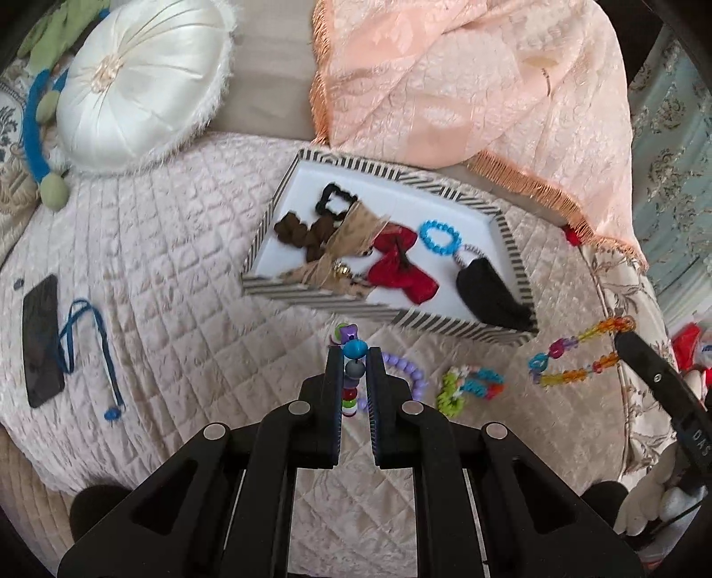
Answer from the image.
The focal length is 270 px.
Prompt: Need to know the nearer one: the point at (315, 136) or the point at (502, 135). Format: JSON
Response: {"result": "point at (502, 135)"}

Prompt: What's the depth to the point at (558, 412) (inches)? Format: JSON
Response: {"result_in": 10.0}

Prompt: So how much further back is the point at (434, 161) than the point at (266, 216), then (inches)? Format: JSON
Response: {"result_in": 6.4}

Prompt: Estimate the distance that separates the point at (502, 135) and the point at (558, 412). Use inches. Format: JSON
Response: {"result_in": 17.7}

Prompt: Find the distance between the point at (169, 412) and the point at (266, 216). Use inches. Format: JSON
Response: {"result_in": 8.4}

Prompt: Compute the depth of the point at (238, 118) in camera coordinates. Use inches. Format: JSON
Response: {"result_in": 16.9}

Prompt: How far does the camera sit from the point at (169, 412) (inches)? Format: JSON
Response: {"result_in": 6.9}

